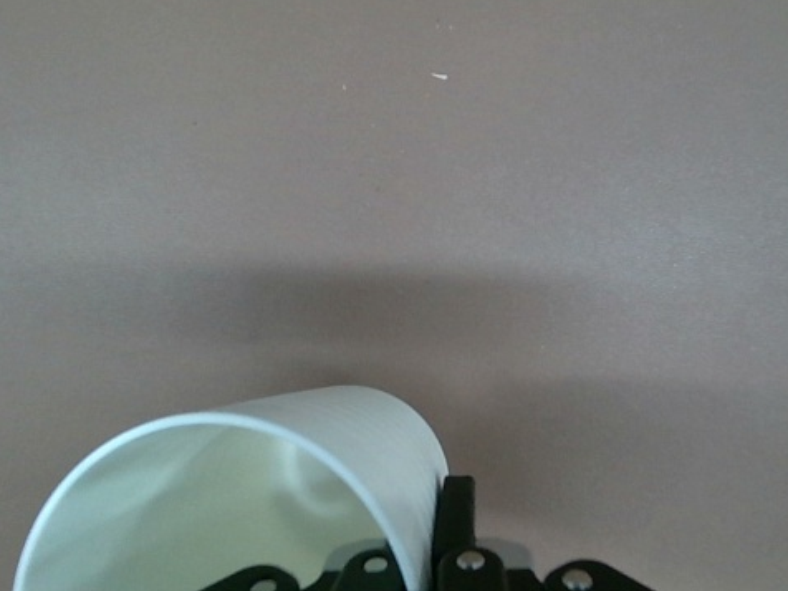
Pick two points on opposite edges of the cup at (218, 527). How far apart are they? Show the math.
Actual size ≈ 8.0 cm
Opposite edges: (31, 528), (432, 527)
Size in the image = sqrt((432 - 31)^2 + (528 - 527)^2) = 401 px
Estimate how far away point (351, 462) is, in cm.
12.3
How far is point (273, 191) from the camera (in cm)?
26.1
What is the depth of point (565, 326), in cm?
25.2
